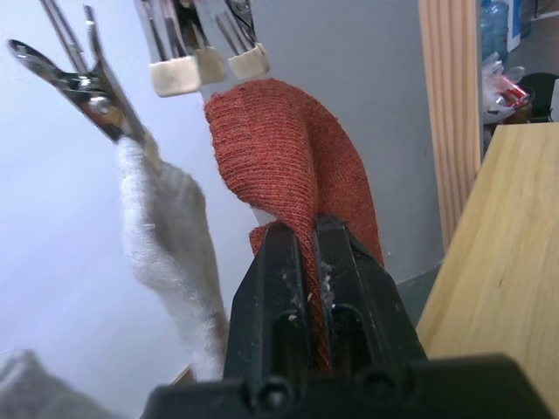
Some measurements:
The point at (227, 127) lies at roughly 10.1 cm from the camera.
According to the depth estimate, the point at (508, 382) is 4.6 cm from the camera.
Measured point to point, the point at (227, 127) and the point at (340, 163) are 4.2 cm apart.
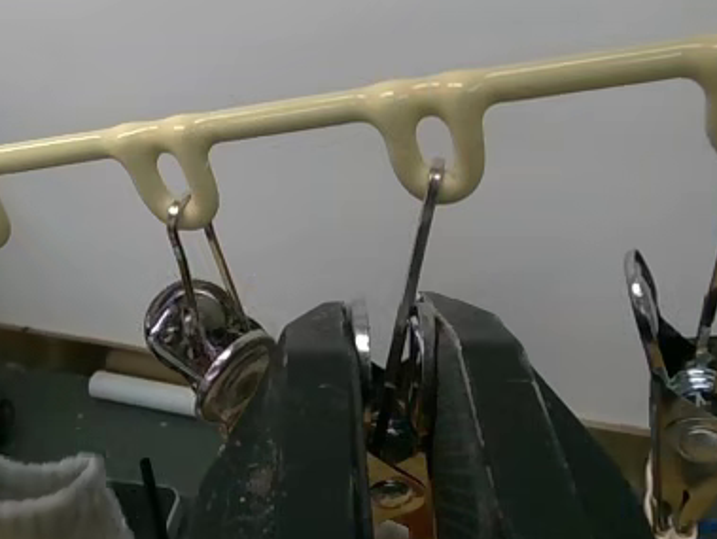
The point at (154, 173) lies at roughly 10.0 cm from the camera.
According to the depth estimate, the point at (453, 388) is 8.3 cm from the camera.
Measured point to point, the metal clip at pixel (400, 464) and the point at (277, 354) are 2.8 cm apart.
